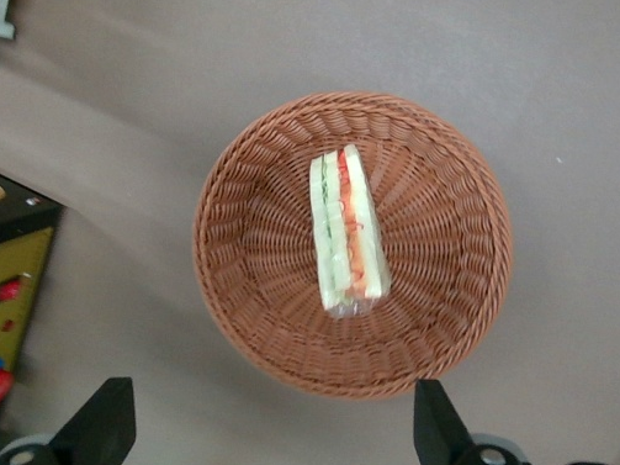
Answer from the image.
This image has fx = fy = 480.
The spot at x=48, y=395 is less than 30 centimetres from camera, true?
No.
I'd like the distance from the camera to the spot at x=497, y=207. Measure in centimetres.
About 40.7 centimetres.
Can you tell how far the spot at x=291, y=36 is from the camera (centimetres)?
The depth is 45.3 centimetres.
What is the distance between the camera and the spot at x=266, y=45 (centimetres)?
It's 45.8 centimetres away.
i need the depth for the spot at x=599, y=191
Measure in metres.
The camera is 0.444 metres from the spot at x=599, y=191.
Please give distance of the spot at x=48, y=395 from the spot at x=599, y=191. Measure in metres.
Around 0.664 metres, point to point.
